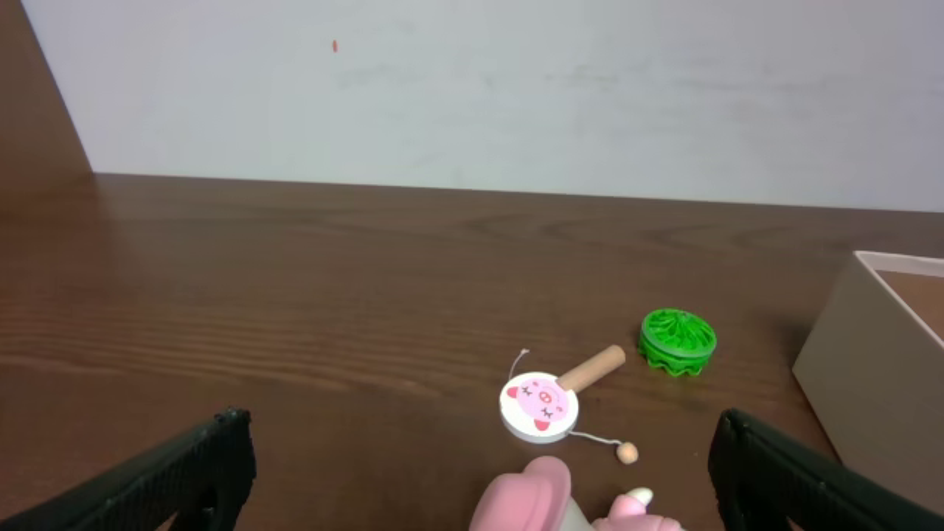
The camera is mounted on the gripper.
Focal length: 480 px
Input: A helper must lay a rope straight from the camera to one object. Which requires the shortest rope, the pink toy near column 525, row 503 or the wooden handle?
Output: the pink toy
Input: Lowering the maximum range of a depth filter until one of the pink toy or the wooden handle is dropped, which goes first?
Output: the wooden handle
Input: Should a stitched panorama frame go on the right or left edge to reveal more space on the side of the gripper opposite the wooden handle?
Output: left
